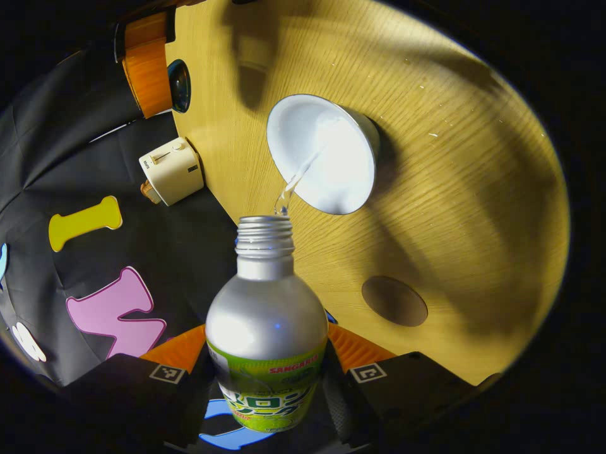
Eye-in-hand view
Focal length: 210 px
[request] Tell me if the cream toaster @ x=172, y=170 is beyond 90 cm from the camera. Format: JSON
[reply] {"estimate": false}
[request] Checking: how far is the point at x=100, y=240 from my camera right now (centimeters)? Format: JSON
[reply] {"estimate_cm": 38.7}
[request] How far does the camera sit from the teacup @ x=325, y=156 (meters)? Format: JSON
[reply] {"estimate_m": 0.129}
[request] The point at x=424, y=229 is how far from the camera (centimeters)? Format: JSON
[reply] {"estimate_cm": 14.3}
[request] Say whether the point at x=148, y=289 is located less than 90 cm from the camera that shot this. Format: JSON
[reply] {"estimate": true}
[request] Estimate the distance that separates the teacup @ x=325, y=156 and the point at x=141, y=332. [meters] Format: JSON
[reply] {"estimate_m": 0.576}
